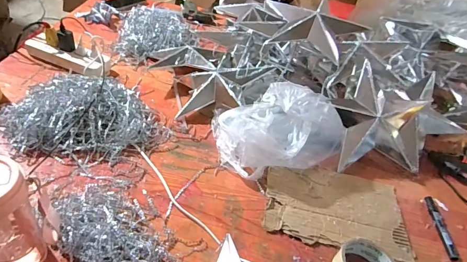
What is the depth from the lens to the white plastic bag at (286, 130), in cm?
66.2
